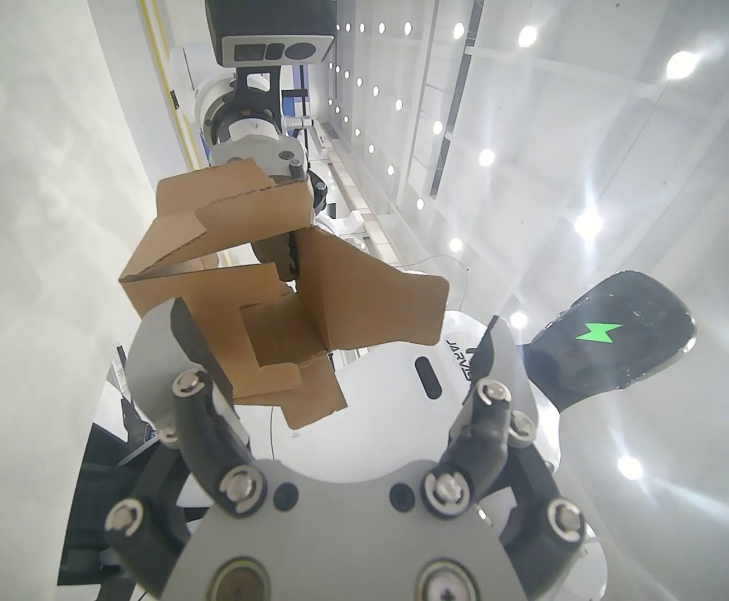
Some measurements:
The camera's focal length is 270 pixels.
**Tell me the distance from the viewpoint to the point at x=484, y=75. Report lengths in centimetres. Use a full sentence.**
The camera is separated from the point at x=484, y=75 by 367.9 centimetres.

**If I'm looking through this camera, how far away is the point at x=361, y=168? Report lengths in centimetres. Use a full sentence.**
The point at x=361, y=168 lies at roughly 681.5 centimetres from the camera.

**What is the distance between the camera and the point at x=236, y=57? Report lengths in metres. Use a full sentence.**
In camera coordinates, the point at x=236, y=57 has a depth of 0.141 metres.

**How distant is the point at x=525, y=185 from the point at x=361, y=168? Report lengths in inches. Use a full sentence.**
The Euclidean distance from the point at x=361, y=168 to the point at x=525, y=185 measures 165.7 inches.

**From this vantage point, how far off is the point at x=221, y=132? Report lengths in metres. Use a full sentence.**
Measured from the camera, the point at x=221, y=132 is 0.215 metres away.

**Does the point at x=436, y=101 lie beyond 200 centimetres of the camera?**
yes

